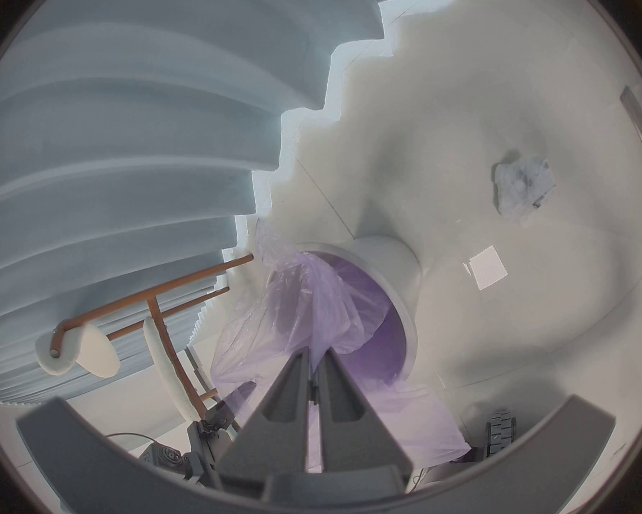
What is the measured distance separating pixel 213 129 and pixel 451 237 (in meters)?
0.52

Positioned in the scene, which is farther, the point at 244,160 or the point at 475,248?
the point at 244,160

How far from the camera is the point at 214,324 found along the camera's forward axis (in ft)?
4.27

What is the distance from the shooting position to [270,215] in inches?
23.24

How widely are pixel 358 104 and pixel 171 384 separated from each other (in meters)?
0.80

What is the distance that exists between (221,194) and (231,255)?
375 millimetres

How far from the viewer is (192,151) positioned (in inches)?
11.02

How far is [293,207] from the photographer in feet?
1.72

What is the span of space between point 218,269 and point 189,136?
43.7 cm

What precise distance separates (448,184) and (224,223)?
690 mm

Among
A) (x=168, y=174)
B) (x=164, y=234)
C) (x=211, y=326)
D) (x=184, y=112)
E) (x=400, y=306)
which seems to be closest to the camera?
(x=400, y=306)

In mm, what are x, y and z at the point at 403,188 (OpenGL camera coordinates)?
(167, 138, -345)

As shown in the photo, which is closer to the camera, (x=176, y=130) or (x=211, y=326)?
(x=176, y=130)

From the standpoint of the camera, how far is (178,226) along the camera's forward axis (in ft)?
1.65

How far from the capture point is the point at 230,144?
0.34 meters

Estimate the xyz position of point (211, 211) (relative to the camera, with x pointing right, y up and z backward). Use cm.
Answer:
(-30.1, 12.6, -45.8)

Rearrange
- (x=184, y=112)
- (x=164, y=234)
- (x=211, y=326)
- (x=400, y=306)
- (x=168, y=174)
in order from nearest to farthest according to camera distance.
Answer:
(x=400, y=306)
(x=184, y=112)
(x=168, y=174)
(x=164, y=234)
(x=211, y=326)

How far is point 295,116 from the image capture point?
447mm

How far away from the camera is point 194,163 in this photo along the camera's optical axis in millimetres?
302

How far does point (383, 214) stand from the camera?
38.3 centimetres

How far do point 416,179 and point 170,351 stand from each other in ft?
2.64

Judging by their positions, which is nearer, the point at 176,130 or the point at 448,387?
the point at 176,130

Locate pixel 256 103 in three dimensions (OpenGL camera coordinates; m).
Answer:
(-0.147, 0.355, -0.341)
